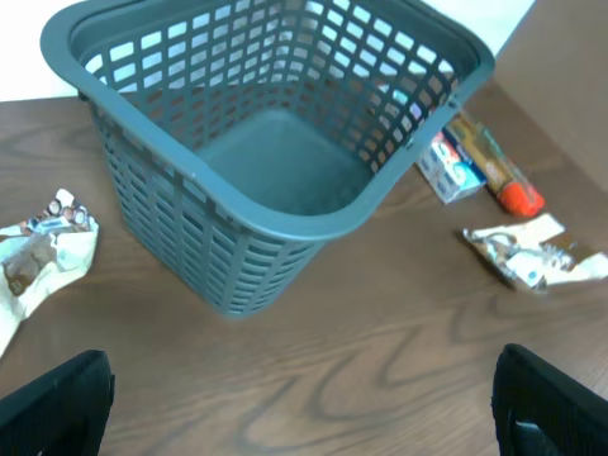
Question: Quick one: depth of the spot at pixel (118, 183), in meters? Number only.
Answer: 0.411

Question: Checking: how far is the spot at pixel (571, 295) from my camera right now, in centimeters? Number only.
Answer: 70.3

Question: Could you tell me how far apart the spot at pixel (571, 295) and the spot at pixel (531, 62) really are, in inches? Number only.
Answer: 23.0

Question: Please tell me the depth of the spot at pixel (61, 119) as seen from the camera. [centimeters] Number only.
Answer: 60.7

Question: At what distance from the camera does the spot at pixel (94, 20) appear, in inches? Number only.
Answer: 13.8

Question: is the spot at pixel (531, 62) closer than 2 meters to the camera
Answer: Yes

